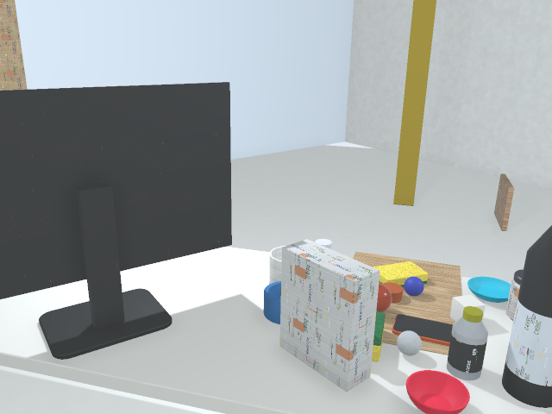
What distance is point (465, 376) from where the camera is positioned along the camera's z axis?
0.82 metres

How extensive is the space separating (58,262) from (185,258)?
40.7cm

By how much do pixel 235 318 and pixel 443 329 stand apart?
40.4 centimetres

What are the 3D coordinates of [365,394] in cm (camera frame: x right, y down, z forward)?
(14.1, 29.7, 78.9)

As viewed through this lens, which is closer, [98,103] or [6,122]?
[6,122]

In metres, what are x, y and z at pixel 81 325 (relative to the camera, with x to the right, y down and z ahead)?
(-0.367, 0.224, 0.943)

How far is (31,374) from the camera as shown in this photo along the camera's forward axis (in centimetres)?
175.3

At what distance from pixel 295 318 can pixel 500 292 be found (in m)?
0.53

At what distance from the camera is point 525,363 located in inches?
29.96

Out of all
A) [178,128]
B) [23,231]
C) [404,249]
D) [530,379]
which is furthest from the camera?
[404,249]

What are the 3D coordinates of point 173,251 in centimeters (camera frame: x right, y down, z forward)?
(-20.7, 9.0, 101.0)

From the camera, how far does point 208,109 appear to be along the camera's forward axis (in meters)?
0.96

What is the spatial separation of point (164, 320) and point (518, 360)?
62.2cm

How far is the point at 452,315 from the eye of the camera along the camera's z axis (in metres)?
1.01

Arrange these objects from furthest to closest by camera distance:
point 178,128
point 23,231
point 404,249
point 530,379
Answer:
1. point 404,249
2. point 178,128
3. point 23,231
4. point 530,379

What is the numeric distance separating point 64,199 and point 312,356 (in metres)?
0.50

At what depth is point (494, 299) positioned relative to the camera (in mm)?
1047

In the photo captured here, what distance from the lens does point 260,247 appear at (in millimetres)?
2839

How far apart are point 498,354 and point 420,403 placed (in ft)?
0.84

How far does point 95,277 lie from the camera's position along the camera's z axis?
90.4 cm

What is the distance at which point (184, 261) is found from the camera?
1.24 m

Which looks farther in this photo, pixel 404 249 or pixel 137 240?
pixel 404 249
